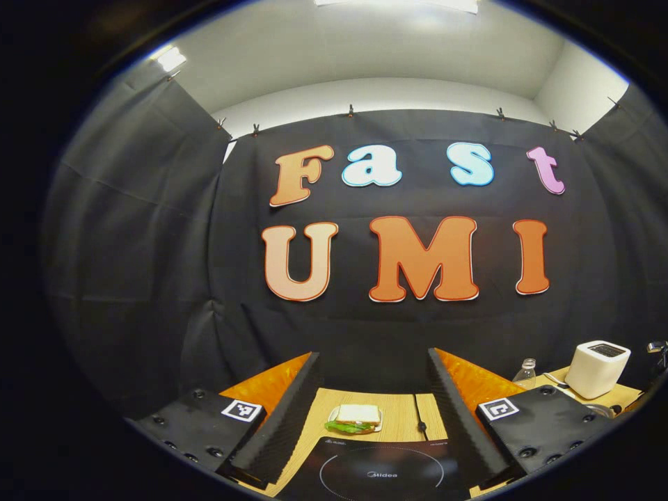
Q: The spot at (472, 314) or the spot at (291, 405), which one's closer? Answer in a sentence.
A: Looking at the spot at (291, 405) and the spot at (472, 314), what sits nearer the lens is the spot at (291, 405).
Q: How far does the camera sit from the spot at (217, 366) (inches)? Answer in a sentence.
A: The range from the camera to the spot at (217, 366) is 27.7 inches.
Q: Distance between the spot at (217, 366) and the spot at (291, 405) please
In inches, please. Answer in a sentence.
A: The spot at (291, 405) lies at a distance from the spot at (217, 366) of about 35.6 inches.
Q: How much more depth does the spot at (280, 212) have than the spot at (248, 392) (inches)? Answer in a sentence.
A: The camera's distance to the spot at (280, 212) is greater than its distance to the spot at (248, 392) by 32.0 inches.
Q: dist the spot at (280, 212) to the spot at (472, 314) (inches)? Answer in a sentence.
A: A string stretched from the spot at (280, 212) to the spot at (472, 314) would measure 33.2 inches.
Q: Distance of the spot at (188, 277) from the lens (inches)? Answer in a sentence.
A: The range from the camera to the spot at (188, 277) is 29.4 inches.
Q: Does the spot at (297, 199) fall at a range of less than 72 inches from the camera? True or false?
A: True.
